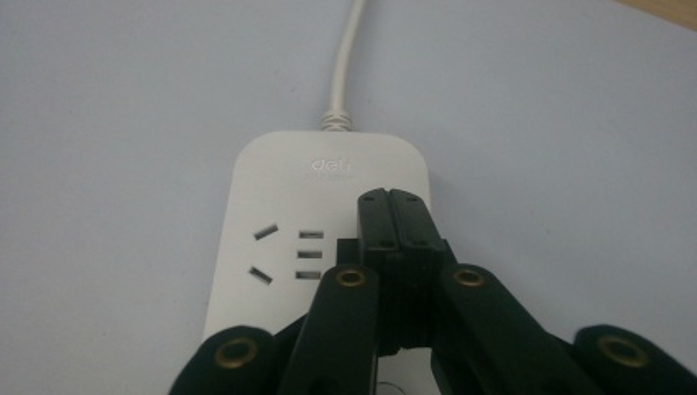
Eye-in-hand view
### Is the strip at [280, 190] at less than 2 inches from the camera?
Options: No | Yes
No

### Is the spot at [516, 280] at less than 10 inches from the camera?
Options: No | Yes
Yes

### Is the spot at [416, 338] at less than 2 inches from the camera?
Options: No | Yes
No

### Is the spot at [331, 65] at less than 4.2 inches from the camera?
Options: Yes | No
No

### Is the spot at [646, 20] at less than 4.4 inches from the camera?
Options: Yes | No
No

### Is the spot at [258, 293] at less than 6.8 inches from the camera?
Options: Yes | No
Yes

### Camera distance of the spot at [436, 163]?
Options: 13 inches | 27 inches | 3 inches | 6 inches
6 inches

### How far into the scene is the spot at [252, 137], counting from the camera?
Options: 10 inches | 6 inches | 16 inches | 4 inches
6 inches

